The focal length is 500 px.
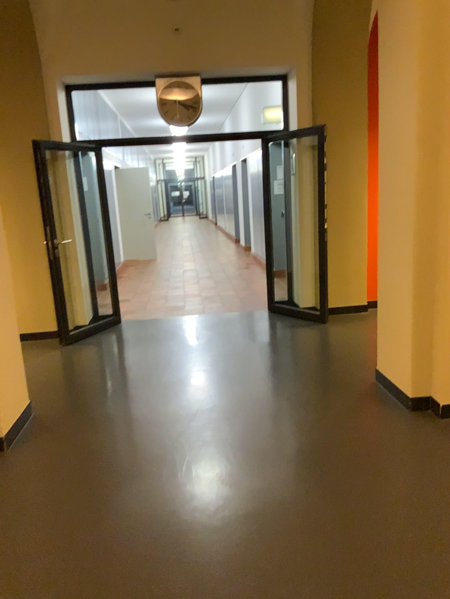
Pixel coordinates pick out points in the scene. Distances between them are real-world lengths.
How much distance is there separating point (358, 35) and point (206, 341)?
3028mm

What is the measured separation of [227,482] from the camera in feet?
8.25

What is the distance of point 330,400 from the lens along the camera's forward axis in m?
3.41

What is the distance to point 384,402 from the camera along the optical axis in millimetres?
3307

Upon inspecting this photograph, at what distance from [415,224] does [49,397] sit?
2.81 m

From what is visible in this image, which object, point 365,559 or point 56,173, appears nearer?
point 365,559

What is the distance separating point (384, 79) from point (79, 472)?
117 inches

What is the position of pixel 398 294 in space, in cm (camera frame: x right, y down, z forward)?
(108, 1, 310)

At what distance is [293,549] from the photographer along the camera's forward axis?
79.4 inches

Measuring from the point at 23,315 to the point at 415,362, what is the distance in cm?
348

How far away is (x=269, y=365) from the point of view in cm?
416

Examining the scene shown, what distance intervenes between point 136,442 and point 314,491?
3.70 ft

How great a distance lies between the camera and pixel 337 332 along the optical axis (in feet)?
16.1

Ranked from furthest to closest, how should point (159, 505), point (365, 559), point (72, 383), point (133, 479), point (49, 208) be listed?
point (49, 208) > point (72, 383) > point (133, 479) > point (159, 505) > point (365, 559)

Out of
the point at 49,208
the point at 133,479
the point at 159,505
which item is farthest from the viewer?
the point at 49,208

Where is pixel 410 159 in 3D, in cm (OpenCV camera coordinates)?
(107, -77, 286)

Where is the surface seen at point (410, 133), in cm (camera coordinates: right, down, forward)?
(106, -91, 284)

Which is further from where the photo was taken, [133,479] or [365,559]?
[133,479]

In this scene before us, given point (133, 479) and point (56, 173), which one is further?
point (56, 173)

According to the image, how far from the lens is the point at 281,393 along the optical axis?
3.58 metres

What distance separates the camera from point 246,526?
217 centimetres

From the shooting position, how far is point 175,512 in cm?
230

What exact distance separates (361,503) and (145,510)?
3.26 feet
